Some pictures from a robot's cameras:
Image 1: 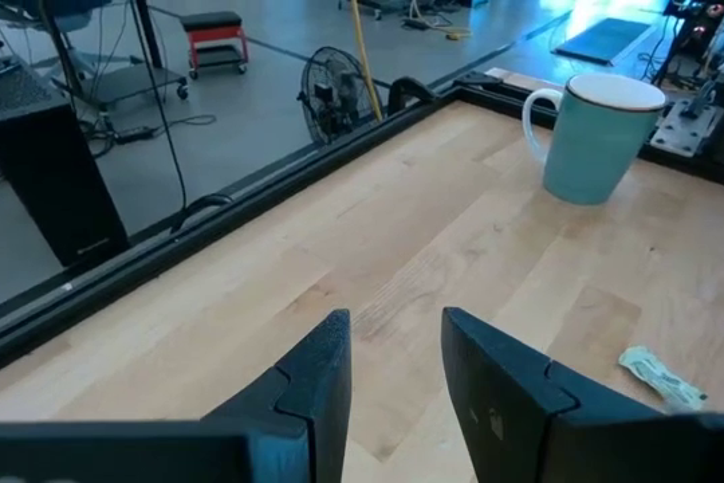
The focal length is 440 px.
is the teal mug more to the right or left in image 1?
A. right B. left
A
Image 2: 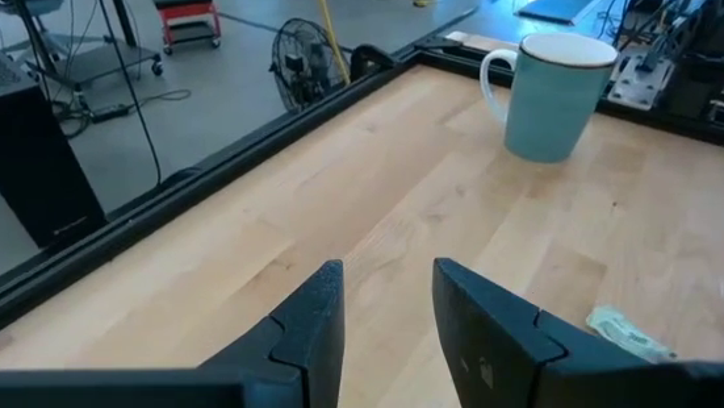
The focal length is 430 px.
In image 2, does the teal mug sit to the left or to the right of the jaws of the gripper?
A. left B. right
B
